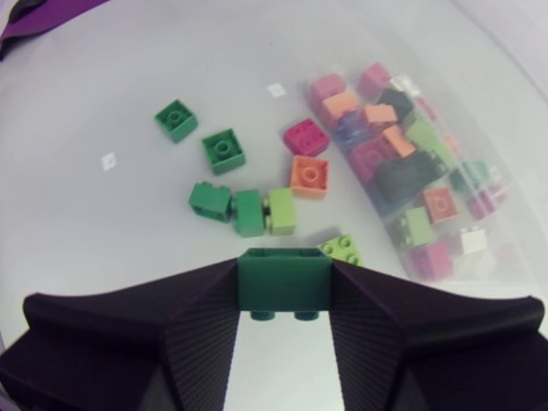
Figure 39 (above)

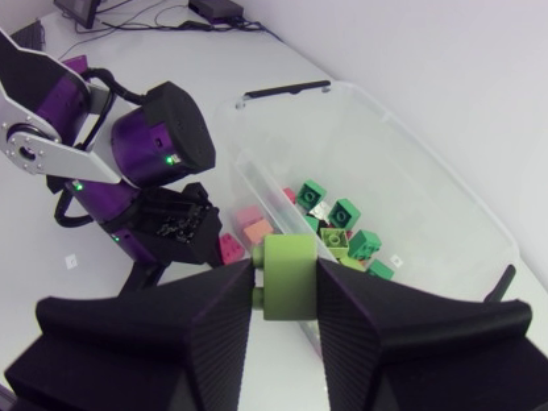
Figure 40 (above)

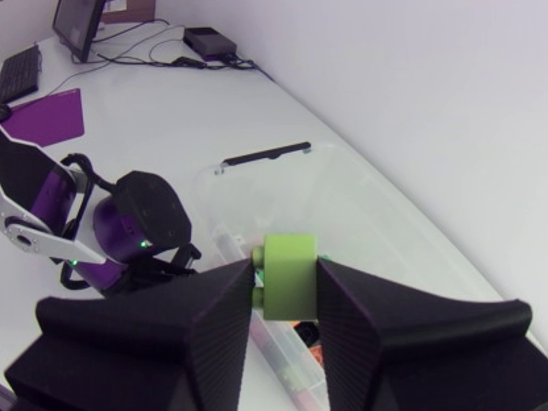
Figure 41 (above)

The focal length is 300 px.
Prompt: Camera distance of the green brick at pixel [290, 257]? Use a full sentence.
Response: The distance from the camera to the green brick at pixel [290, 257] is 4 inches.

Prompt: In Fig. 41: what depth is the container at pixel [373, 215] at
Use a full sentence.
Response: The picture puts the container at pixel [373, 215] at a depth of 13 inches.

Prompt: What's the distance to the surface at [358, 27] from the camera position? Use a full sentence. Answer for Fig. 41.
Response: In camera coordinates, the surface at [358, 27] has a depth of 23 inches.

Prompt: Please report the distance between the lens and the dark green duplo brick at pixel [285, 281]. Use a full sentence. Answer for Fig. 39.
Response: The distance between the camera and the dark green duplo brick at pixel [285, 281] comes out to 4 inches.

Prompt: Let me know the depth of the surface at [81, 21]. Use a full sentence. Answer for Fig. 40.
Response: The depth at the surface at [81, 21] is 24 inches.

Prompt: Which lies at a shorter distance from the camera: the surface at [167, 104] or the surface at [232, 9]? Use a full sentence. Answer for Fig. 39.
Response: From the camera's viewpoint, the closer of the surface at [167, 104] and the surface at [232, 9] is the surface at [167, 104].

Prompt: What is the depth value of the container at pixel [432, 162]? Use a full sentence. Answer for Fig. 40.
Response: The camera is separated from the container at pixel [432, 162] by 11 inches.

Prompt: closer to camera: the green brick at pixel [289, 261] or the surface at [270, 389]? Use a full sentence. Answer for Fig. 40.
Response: Of the green brick at pixel [289, 261] and the surface at [270, 389], the shallower in depth is the green brick at pixel [289, 261].

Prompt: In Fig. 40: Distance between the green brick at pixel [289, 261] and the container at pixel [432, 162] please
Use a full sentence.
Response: The segment joining the green brick at pixel [289, 261] and the container at pixel [432, 162] has a length of 9 inches.

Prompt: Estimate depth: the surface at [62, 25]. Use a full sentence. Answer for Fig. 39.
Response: Relative to the camera, the surface at [62, 25] sits at a depth of 15 inches.

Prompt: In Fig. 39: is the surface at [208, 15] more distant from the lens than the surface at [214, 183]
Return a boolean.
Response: True

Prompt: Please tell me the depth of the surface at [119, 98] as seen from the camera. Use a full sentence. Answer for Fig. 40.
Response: The surface at [119, 98] sits 7 inches from the camera.

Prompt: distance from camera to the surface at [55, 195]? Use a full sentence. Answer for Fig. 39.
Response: Relative to the camera, the surface at [55, 195] sits at a depth of 10 inches.

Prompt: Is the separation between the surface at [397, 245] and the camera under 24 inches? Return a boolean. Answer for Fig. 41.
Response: True

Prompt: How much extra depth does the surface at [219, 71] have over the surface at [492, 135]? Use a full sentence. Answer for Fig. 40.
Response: The distance from the camera to the surface at [219, 71] minus the distance to the surface at [492, 135] comes out to 8 inches.

